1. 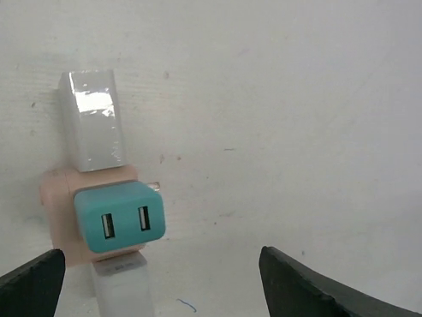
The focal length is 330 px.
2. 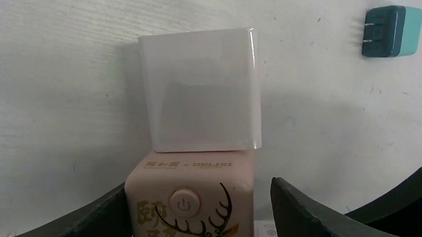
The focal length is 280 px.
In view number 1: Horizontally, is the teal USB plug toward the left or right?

left

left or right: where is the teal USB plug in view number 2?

right

